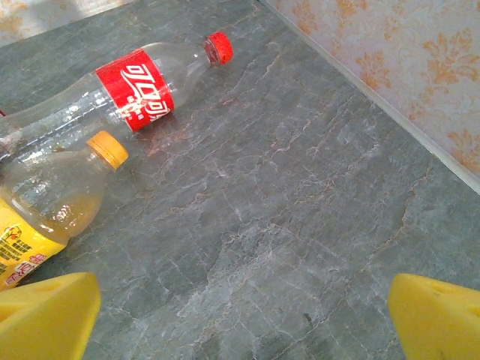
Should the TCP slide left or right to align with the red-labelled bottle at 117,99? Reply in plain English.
In the photo, the red-labelled bottle at 117,99 is found to the left of the gripper.
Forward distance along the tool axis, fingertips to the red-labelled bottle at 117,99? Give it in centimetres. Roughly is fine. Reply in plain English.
The gripper's remaining advance to be level with the red-labelled bottle at 117,99 is 18 cm.
